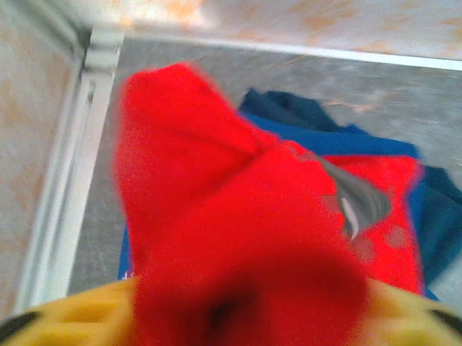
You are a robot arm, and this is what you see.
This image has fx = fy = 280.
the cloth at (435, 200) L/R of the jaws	right
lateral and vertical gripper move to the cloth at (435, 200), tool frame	right 0.173 metres, down 0.052 metres
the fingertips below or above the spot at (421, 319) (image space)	above
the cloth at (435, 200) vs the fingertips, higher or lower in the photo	higher
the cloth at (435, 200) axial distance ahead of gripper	0.139 metres
